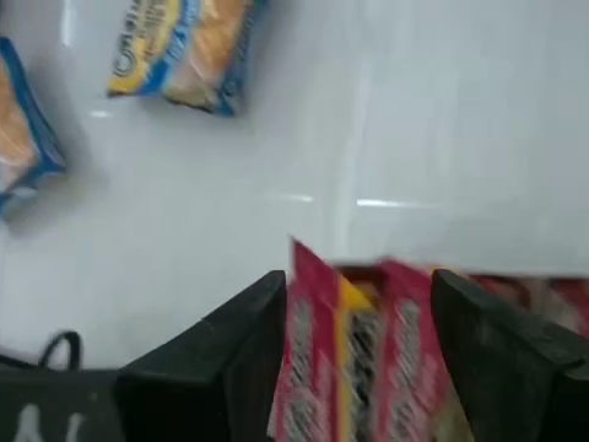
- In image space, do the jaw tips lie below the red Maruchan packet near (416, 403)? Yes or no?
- No
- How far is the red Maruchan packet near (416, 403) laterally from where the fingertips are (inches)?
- Right 1 in
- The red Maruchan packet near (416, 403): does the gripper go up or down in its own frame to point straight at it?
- Down
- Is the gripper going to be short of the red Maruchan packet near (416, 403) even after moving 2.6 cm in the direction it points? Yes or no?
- No
